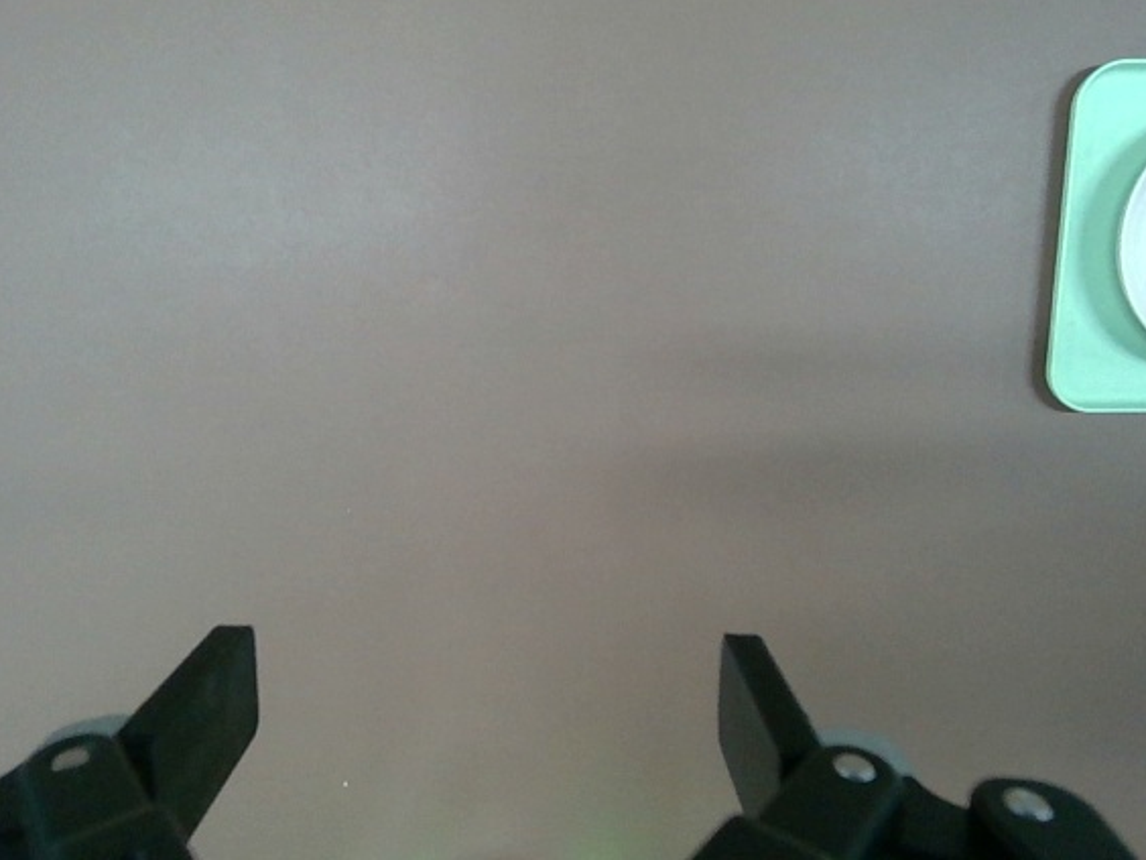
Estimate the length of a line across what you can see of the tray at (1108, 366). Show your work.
Real span ≈ 26.7 cm
Opposite edges: (1114, 62), (1114, 411)
Span in pixels = 411 − 62 = 349 px
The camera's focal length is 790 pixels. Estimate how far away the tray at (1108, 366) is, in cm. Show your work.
Distance from the camera = focal length × real span / span in pixels = 790 × 26.7 / 349 = 60.4 cm
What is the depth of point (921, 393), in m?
0.625
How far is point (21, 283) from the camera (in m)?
0.614
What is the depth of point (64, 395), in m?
0.627
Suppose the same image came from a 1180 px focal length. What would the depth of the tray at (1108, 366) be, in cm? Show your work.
Distance from the camera = focal length × real span / span in pixels = 1180 × 26.7 / 349 = 90.3 cm
